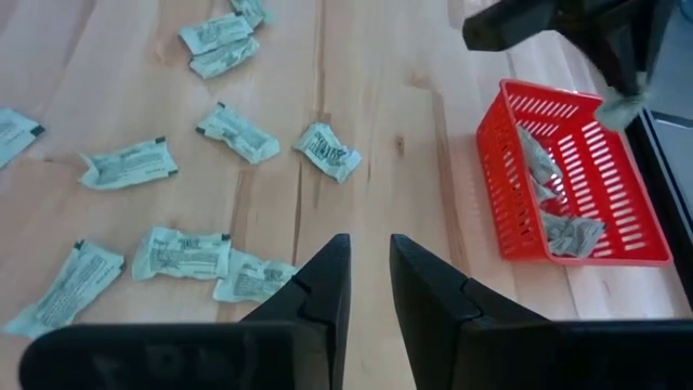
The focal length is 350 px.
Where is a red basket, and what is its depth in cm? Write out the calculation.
Position in the image: (600, 187)
Endpoints: (489, 193), (633, 162)
Apparent size = √((633 - 489)² + (193 - 162)²) = 147 px
True size ≈ 11.8 cm
Distance = focal length · true size / apparent size = 350 · 11.8 / 147 = 28.1 cm
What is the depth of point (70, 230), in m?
0.212
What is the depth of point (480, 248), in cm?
28.1
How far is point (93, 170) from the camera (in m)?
0.221
